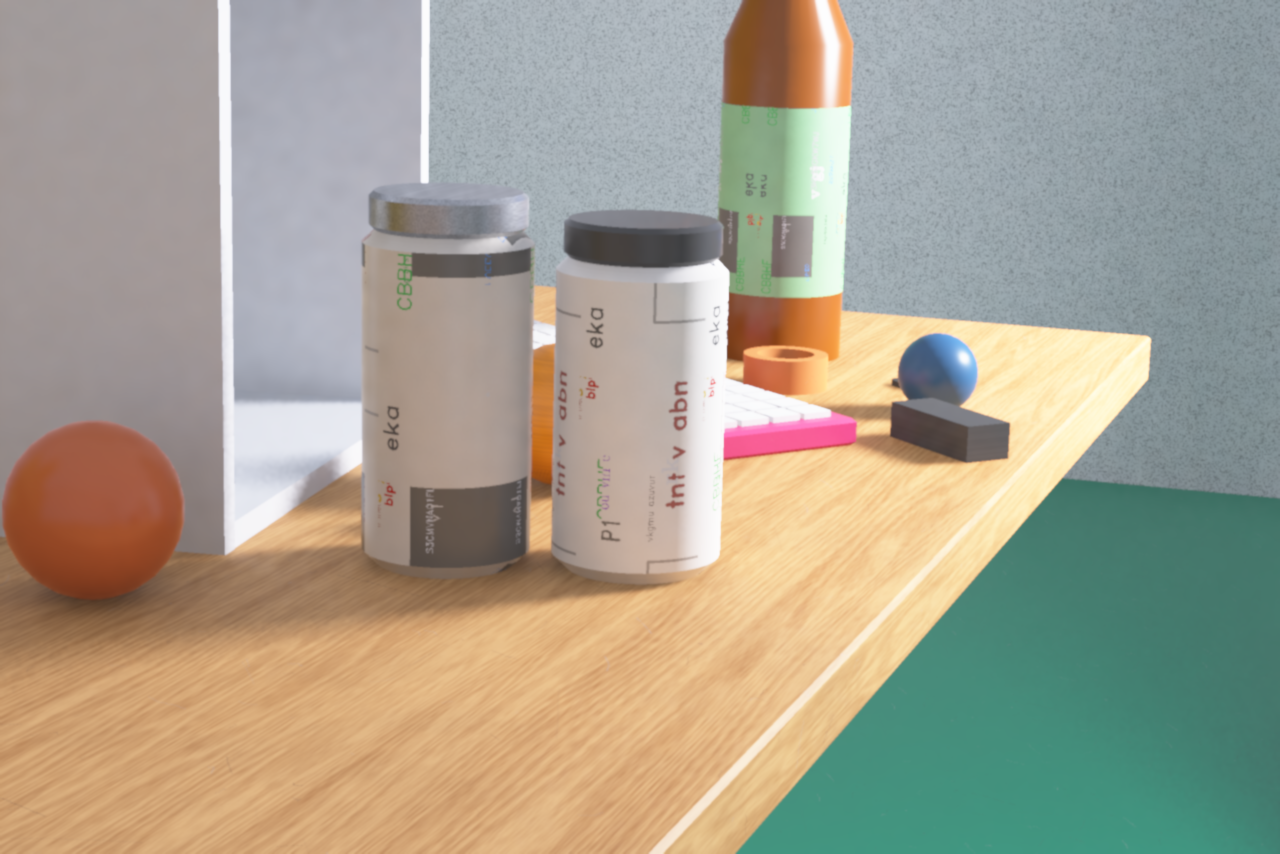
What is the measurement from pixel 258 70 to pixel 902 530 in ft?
1.354

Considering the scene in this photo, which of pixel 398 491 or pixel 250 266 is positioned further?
pixel 250 266

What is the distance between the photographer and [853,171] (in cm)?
432.0

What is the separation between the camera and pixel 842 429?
1.175 m

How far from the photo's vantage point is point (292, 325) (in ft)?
3.969

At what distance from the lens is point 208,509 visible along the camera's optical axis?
94.9 centimetres

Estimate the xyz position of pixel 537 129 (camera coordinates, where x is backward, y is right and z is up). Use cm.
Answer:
(-448.7, -19.4, 56.4)

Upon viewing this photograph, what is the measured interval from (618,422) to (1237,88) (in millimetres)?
3399

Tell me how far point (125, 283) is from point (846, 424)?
0.392 m

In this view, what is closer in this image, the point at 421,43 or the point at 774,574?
the point at 774,574

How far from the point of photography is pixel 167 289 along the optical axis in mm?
934

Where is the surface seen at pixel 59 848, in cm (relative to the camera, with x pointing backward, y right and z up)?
(-65.2, -16.0, -11.6)

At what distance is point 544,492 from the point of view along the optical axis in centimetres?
106.9

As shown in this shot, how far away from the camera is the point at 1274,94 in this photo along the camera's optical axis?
13.362 feet

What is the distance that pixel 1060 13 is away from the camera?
13.630ft

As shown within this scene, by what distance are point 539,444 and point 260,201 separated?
0.795ft

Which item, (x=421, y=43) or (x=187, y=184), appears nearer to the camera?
(x=187, y=184)

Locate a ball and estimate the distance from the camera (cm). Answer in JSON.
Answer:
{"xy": [938, 369], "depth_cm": 124.2}
